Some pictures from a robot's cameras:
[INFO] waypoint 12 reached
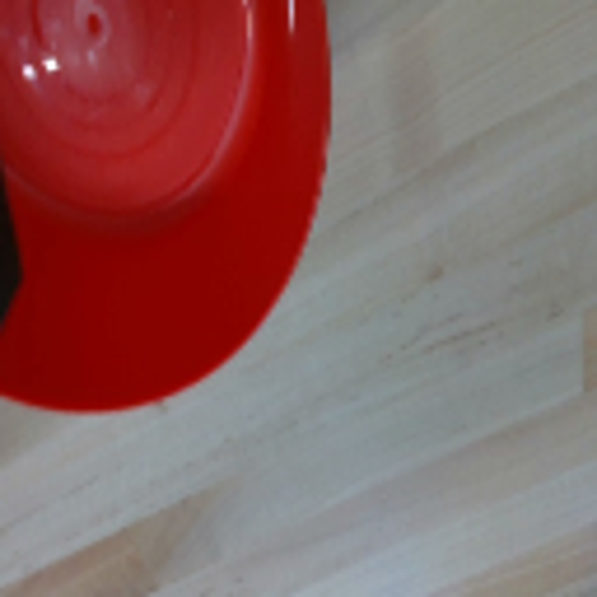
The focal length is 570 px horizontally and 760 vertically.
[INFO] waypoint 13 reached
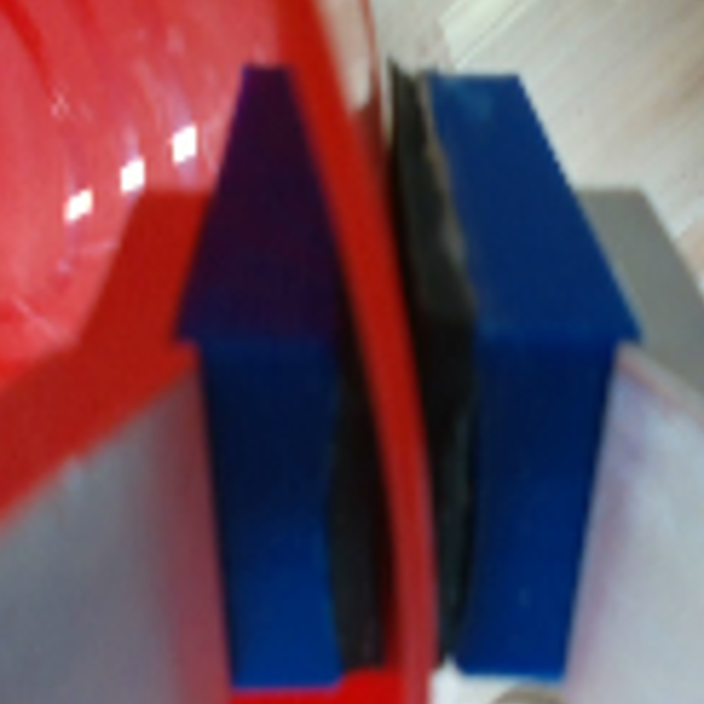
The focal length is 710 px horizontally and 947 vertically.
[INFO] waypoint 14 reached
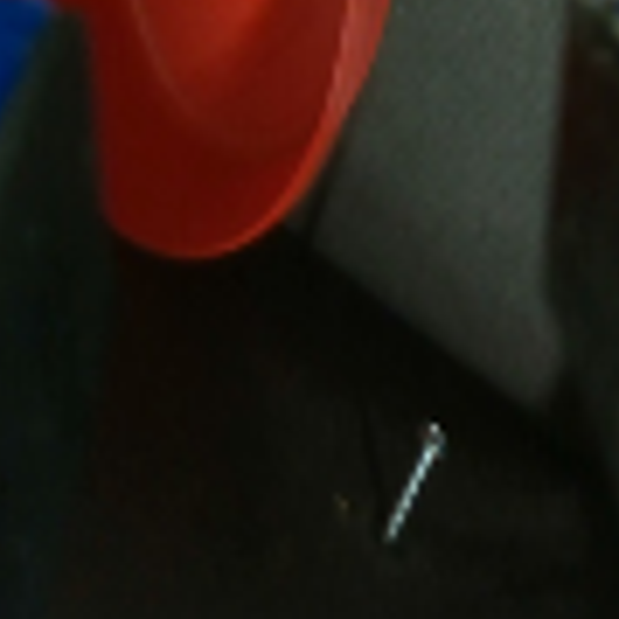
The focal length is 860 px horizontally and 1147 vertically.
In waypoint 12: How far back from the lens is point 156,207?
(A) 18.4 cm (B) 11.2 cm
A
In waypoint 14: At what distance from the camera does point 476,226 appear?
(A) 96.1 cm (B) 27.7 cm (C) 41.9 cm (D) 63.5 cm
B
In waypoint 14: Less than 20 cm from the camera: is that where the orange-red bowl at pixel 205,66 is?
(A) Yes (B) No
B
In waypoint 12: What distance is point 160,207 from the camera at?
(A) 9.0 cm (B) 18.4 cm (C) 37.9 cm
B
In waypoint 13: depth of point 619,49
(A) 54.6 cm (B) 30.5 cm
A
